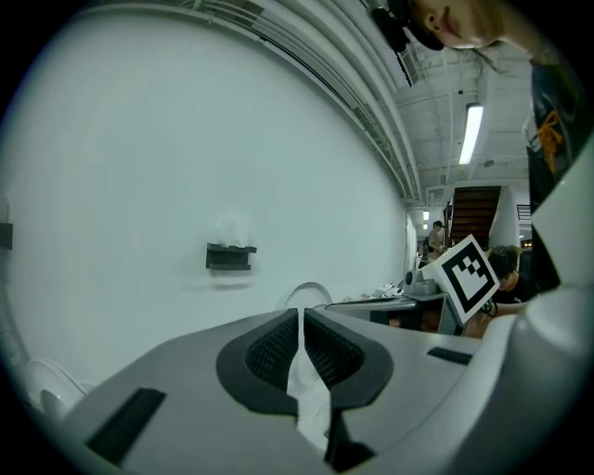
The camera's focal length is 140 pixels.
3D distance between the spot at 256,169 and the spot at 228,147	16 cm.
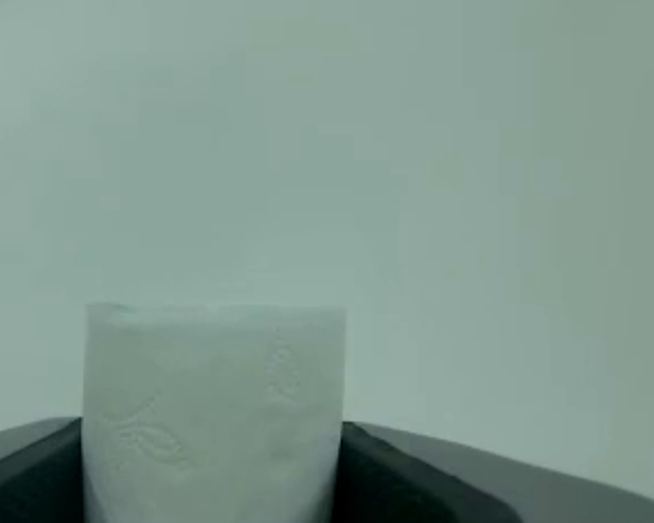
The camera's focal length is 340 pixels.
3D distance between the spot at 474,14 and the spot at 89,89	44 cm.
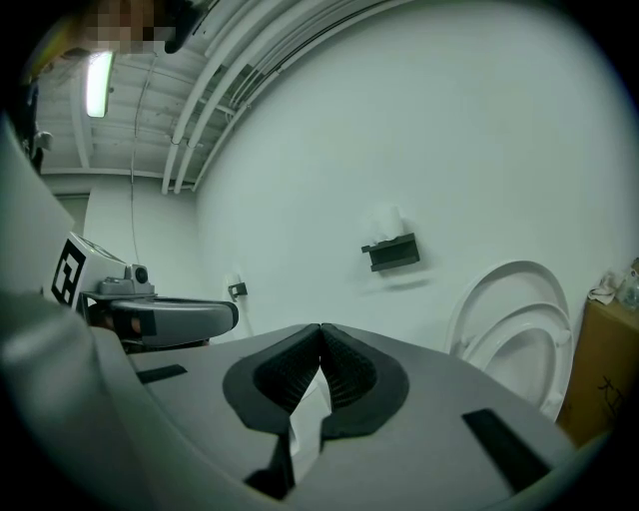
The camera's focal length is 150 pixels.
3D distance between the spot at 191,229 and the spot at 421,185	255 cm.
